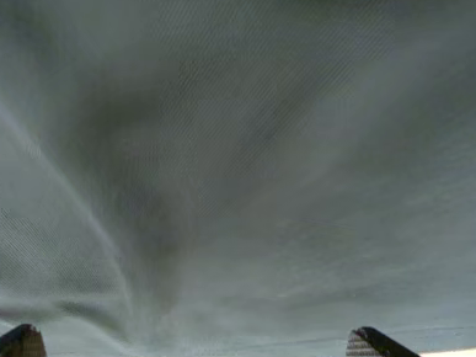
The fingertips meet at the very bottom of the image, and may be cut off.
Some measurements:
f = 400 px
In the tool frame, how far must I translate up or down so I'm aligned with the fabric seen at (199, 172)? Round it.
It's 1 inch up.
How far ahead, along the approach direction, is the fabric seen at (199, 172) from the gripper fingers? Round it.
It's 2 inches.
